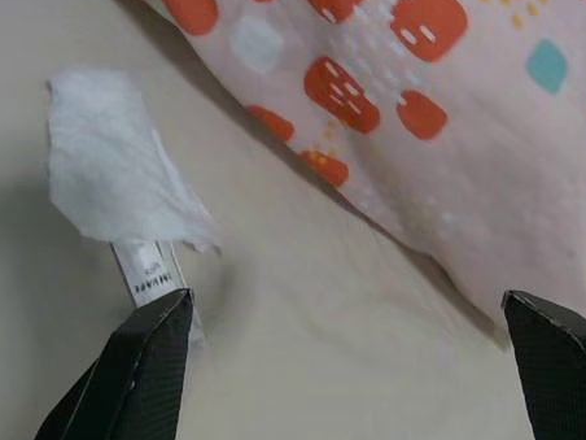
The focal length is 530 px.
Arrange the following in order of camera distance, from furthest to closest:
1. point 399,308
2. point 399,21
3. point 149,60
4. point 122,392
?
point 399,308 > point 149,60 > point 399,21 > point 122,392

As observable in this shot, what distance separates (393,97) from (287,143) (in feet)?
0.228

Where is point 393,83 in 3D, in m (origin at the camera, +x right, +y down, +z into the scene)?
(0.050, -0.067, 0.261)

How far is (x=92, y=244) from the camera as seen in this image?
263mm

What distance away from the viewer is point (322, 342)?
323mm

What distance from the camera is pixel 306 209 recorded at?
0.339m

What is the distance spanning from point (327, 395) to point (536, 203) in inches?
6.50

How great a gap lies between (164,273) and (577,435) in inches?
8.49

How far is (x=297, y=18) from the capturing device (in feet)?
0.830

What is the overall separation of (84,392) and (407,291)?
317mm

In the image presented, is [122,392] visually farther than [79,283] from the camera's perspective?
No

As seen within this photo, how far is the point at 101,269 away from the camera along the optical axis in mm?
262

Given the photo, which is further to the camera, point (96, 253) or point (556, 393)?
point (96, 253)

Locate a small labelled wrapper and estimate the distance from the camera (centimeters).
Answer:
(151, 273), 26.2 centimeters

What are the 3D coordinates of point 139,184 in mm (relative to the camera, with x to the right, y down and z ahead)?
(-76, -17, 265)

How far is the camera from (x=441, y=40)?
0.251 metres

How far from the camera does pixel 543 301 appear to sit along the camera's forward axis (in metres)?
0.105

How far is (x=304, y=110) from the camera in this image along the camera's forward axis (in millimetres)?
289
